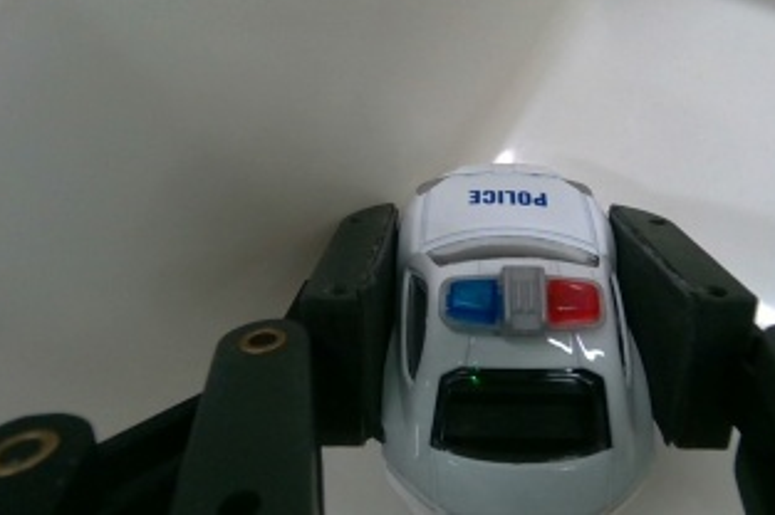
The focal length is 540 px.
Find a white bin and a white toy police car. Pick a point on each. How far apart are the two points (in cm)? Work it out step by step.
White bin: pixel (214, 82), depth: about 6.8 cm
White toy police car: pixel (518, 414), depth: about 7.6 cm
Offset across the image: about 6.0 cm
Depth offset = 7.6 - 6.8 = 0.8 cm
Straight-line distance = sqrt(offset across the image^2 + depth offset^2) = sqrt(6.0^2 + 0.8^2) = 6.1 cm
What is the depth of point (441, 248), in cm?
8.2
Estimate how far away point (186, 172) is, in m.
0.072
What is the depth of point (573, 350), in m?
0.078
